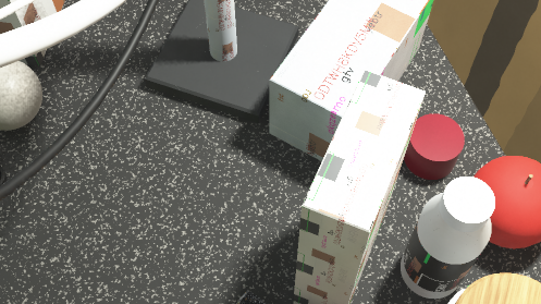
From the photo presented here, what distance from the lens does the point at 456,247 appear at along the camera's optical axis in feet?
1.434

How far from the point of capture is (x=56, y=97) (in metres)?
0.592

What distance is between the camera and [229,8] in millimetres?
539

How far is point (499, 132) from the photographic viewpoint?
3.422ft

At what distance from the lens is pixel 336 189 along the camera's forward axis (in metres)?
0.370

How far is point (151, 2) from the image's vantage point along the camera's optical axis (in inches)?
16.70

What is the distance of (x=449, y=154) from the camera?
53.4 centimetres

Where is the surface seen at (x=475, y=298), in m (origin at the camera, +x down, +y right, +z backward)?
(0.076, 0.107, -0.383)

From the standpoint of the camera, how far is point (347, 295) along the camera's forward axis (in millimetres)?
448

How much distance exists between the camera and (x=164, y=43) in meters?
0.601
